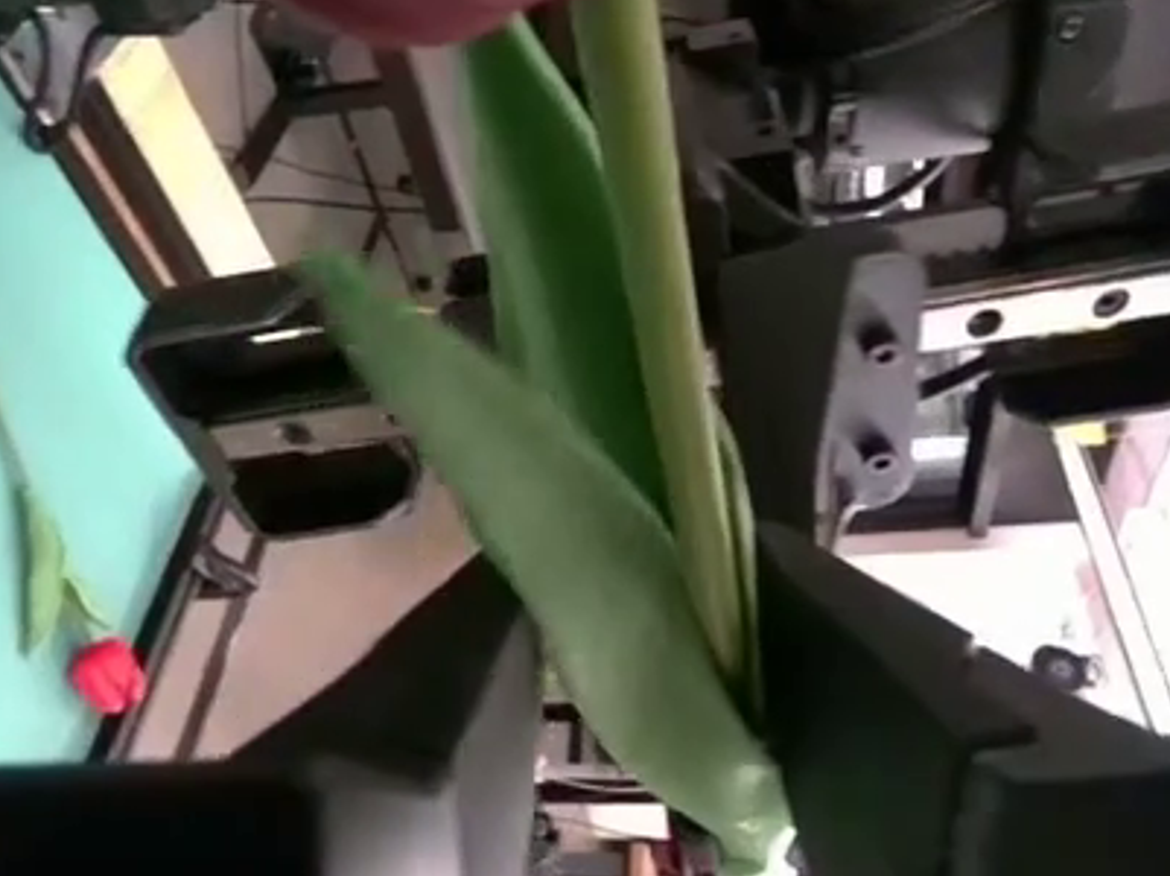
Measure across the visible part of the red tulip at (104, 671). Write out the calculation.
Physical span: about 4.9 cm
Edges: (91, 644), (125, 712)
Span in the image = sqrt((125 - 91)^2 + (712 - 644)^2) = 76 px
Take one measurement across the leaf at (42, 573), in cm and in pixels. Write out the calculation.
Physical span: about 8.2 cm
Edges: (39, 500), (45, 640)
Span in the image = sqrt((45 - 39)^2 + (640 - 500)^2) = 140 px
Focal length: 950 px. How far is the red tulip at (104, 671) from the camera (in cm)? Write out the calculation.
Depth = focal length * physical span / span in the image = 950 * 4.9 / 76 = 61.2 cm
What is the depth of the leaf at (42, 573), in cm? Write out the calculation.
Depth = focal length * physical span / span in the image = 950 * 8.2 / 140 = 55.6 cm
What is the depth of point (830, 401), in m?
0.129
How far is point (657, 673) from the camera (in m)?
0.094
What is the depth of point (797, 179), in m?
0.169
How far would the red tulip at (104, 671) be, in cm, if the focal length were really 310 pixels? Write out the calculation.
Depth = focal length * physical span / span in the image = 310 * 4.9 / 76 = 20.0 cm
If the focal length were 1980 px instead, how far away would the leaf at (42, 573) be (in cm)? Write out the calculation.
Depth = focal length * physical span / span in the image = 1980 * 8.2 / 140 = 116.0 cm
